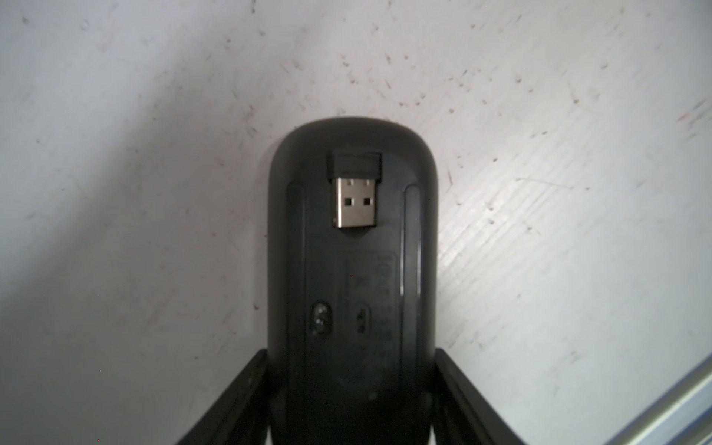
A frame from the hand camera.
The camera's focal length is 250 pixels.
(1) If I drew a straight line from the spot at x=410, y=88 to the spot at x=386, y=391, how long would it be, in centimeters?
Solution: 9.2
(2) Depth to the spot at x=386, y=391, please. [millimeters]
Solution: 71
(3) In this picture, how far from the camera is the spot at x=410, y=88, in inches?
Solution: 3.5
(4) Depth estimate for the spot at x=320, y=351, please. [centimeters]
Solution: 7.1
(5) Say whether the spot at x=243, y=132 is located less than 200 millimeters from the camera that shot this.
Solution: Yes.
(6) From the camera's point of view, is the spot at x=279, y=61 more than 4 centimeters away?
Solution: Yes.
